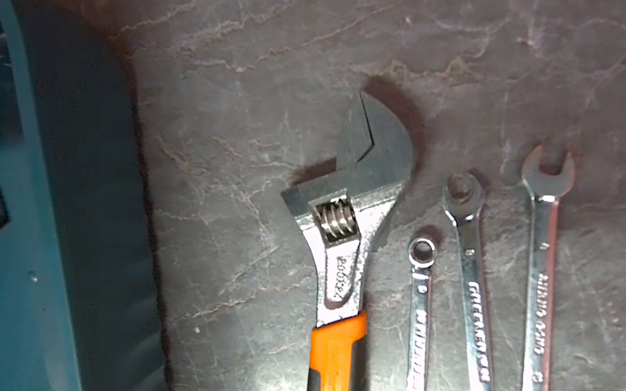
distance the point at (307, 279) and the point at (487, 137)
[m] around 0.094 meters
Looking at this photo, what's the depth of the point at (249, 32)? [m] around 0.198 meters
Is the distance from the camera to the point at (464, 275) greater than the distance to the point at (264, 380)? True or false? false
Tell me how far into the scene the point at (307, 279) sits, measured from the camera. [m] around 0.192 meters
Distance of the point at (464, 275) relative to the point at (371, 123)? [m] around 0.068 meters
